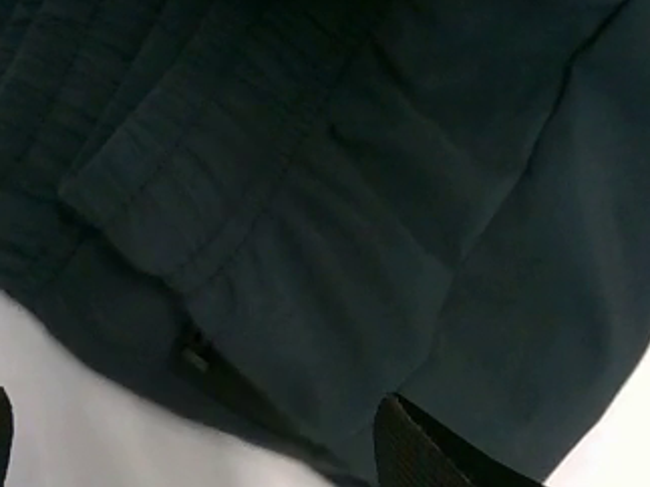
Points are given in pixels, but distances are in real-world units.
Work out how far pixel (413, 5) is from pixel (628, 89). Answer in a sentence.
The actual distance between pixel (413, 5) and pixel (628, 89) is close to 2.7in.

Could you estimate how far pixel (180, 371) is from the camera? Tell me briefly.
In camera coordinates, pixel (180, 371) has a depth of 8.5in.

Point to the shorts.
(365, 214)

